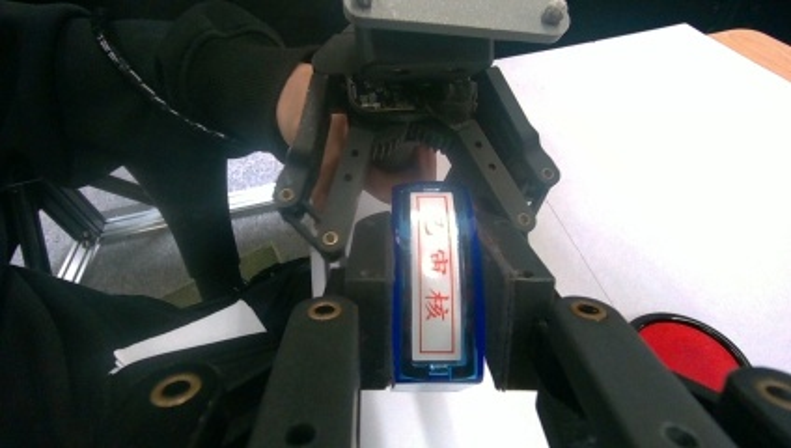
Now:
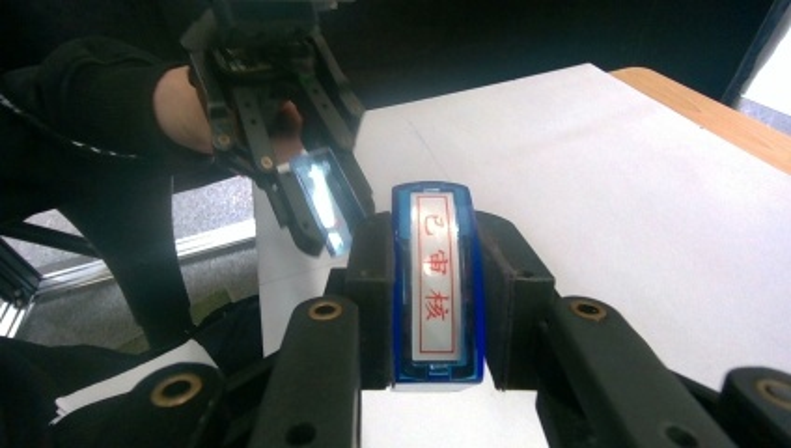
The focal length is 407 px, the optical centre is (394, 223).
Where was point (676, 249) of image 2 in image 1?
[785, 246]
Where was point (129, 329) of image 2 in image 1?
[182, 276]
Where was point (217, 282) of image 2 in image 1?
[263, 238]
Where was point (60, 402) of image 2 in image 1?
[118, 354]
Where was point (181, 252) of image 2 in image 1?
[231, 206]
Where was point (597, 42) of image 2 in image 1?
[687, 1]
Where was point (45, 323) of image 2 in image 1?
[109, 264]
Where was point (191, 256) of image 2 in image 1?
[239, 210]
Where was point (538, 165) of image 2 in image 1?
[618, 139]
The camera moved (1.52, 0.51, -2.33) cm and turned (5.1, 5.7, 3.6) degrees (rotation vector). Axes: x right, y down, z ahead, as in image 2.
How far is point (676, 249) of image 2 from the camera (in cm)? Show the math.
Same point in image 1: (785, 246)
Lens distortion: small
Without the rotation = (785, 246) rotated by (-5.1, -5.7, -3.6) degrees = (717, 258)
Parallax in x = 717 - 676 = 41 px
Pixels from centre = 717 - 394 = 323 px
Depth = (focal length * move right - pixels from centre * move ahead) / parallax = (407 * 1.52 - 323 * (-2.33)) / 41 = (618.64 - (-752.59)) / 41 = 1371.23 / 41 = 33.4 cm
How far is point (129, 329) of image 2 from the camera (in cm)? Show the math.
Same point in image 1: (182, 276)
Lens distortion: small
Without the rotation = (182, 276) rotated by (-5.1, -5.7, -3.6) degrees = (128, 333)
Parallax in y = 333 - 329 = 4 px, too small to triangulate
Depth ~ 121.8 cm
